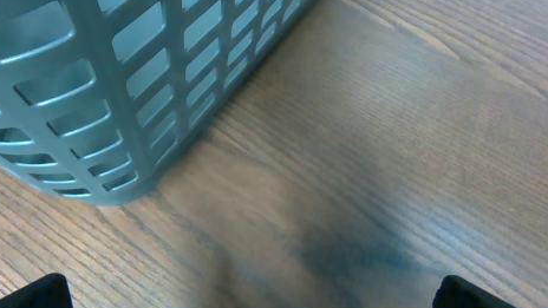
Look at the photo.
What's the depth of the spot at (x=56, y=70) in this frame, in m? About 0.107 m from the camera.
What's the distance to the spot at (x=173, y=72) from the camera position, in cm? Around 16.3 cm.
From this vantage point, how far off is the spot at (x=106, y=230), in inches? Approximately 9.1 in.
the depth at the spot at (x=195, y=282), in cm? Its depth is about 22.3 cm.
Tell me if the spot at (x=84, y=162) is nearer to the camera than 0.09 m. No
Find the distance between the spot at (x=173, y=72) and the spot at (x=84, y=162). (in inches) Roughly 2.2 in.
